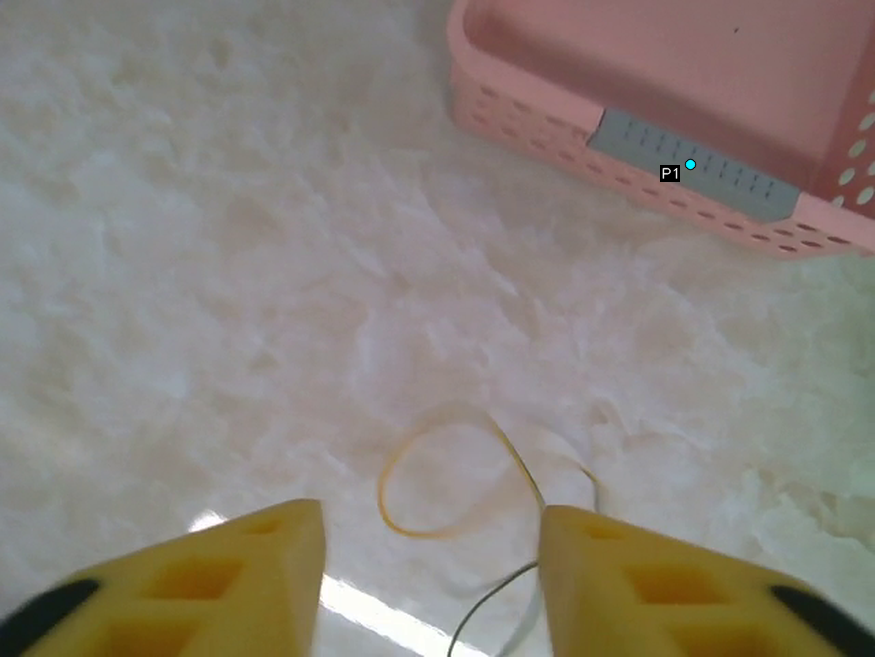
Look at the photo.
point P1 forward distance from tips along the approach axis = 0.133 m
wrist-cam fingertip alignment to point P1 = 0.094 m to the right / 0.042 m up
